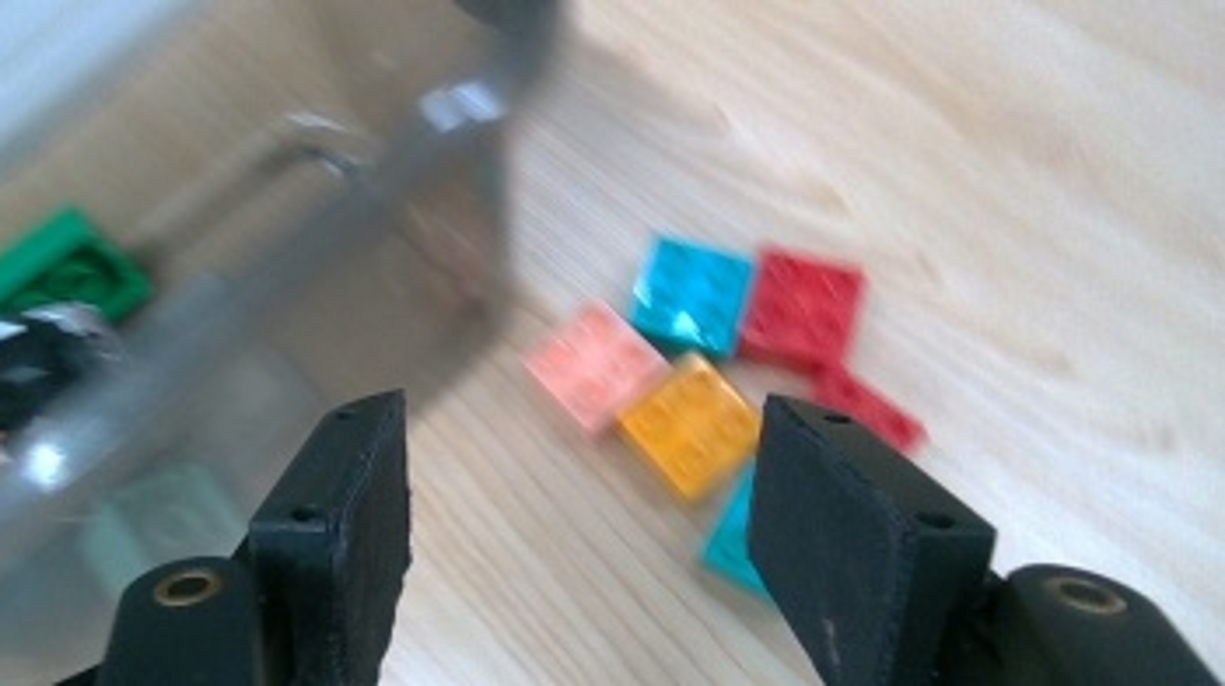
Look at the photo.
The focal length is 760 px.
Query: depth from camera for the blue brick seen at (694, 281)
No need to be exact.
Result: about 23 cm
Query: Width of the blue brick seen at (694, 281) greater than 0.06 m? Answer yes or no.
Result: no
